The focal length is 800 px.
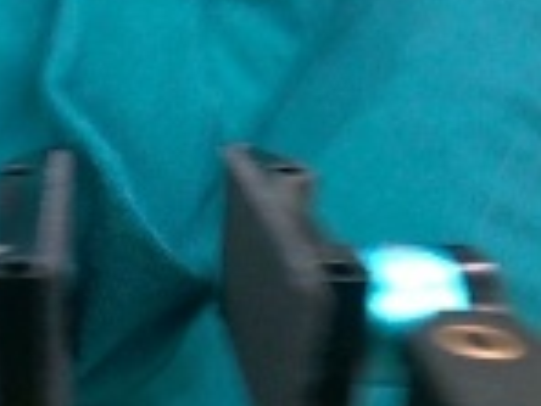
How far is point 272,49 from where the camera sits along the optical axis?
192 mm

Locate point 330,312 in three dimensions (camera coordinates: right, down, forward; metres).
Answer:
(0.006, 0.011, 0.084)

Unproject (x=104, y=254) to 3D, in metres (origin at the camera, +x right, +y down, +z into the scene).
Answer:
(-0.027, 0.008, 0.126)

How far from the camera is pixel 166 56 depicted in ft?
0.54

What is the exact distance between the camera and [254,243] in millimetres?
103

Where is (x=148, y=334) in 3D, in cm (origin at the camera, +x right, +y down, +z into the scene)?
(-2.1, 2.2, 13.2)

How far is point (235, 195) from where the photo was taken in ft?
0.38

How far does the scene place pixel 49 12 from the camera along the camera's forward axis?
0.514 feet

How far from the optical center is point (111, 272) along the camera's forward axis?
0.415 feet

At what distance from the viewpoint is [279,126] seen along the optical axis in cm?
20.1

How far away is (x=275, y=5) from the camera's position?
196mm

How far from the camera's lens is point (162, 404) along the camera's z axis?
142mm

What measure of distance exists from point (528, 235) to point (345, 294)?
0.485 ft
